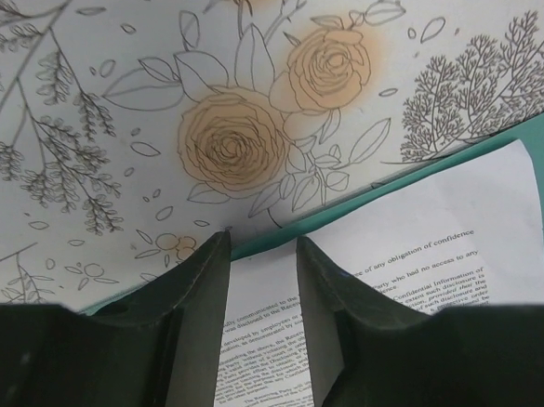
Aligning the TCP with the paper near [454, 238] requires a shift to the right.
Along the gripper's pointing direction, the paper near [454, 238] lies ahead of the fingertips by 0.3 inches.
